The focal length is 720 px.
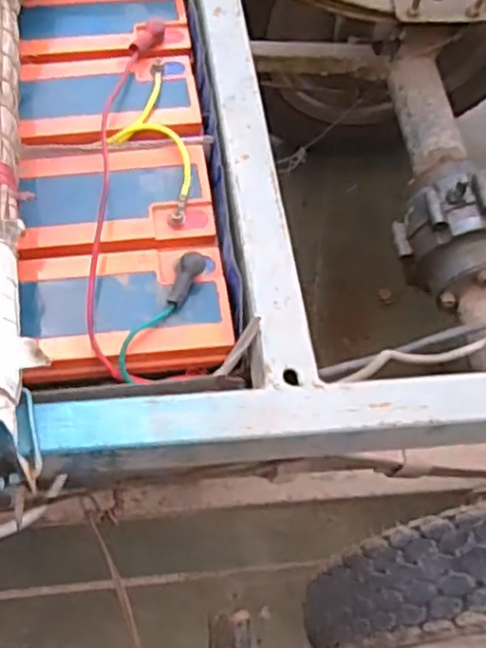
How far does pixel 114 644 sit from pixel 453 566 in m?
0.43

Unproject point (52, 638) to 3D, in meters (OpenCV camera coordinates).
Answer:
(-0.207, 0.346, 0.732)

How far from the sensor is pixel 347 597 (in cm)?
52.9

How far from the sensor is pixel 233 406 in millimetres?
387

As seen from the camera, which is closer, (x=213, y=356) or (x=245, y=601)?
(x=213, y=356)

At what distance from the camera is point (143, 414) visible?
0.38 meters

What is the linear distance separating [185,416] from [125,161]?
0.631 ft

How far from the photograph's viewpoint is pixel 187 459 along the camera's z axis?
1.307ft

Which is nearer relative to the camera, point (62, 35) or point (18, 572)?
point (62, 35)

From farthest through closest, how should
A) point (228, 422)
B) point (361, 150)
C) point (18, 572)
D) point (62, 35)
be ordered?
1. point (361, 150)
2. point (18, 572)
3. point (62, 35)
4. point (228, 422)

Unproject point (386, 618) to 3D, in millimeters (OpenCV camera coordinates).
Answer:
(98, 203, 491)

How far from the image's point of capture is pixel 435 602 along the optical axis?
1.545ft

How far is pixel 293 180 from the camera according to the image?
1.13 meters

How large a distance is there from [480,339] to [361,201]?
1.434ft

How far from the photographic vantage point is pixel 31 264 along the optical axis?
489 millimetres

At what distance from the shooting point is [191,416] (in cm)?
38.4

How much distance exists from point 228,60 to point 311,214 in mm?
576

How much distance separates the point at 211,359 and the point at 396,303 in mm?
590

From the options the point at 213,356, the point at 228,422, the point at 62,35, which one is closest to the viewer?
the point at 228,422

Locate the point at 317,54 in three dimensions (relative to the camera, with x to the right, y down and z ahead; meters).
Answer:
(0.081, -0.309, 0.901)

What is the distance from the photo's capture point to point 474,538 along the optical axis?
467mm

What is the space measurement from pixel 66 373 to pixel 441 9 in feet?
2.13
